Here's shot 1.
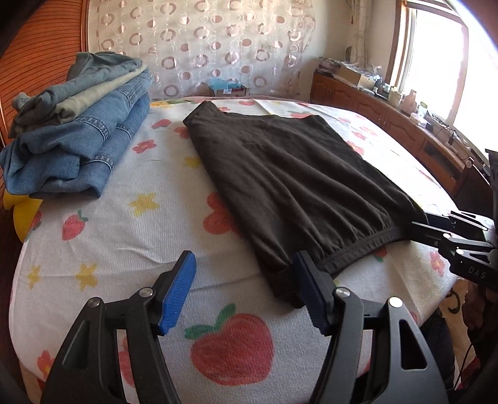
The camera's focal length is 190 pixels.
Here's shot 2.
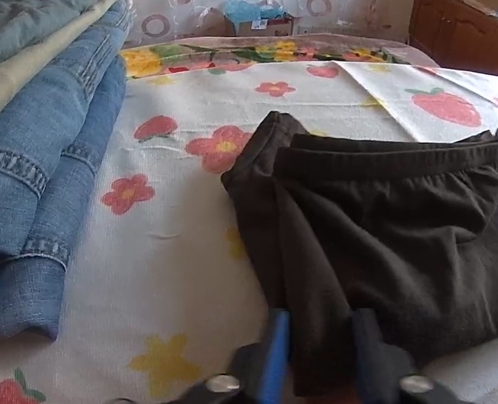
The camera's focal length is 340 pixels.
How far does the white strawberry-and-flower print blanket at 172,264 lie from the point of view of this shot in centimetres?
Roughly 16.2 cm.
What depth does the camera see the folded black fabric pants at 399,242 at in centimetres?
13.5 cm from the camera.
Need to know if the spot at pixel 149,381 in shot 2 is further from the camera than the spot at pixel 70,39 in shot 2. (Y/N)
N
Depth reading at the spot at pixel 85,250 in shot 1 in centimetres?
Somewhere near 11.4 cm.
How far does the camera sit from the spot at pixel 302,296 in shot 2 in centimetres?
11.8 cm, roughly.
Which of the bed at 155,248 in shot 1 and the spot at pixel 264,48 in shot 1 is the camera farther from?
The spot at pixel 264,48 in shot 1, I'd say.
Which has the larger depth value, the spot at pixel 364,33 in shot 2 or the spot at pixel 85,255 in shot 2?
the spot at pixel 364,33 in shot 2
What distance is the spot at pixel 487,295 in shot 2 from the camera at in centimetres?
12.3 cm.
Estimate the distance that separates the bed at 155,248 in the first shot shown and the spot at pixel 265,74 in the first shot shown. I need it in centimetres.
That's roughly 204.0 cm.
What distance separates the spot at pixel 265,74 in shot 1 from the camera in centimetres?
159.5 cm.
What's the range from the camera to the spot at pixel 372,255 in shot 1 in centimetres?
The camera is 13.2 cm from the spot at pixel 372,255 in shot 1.
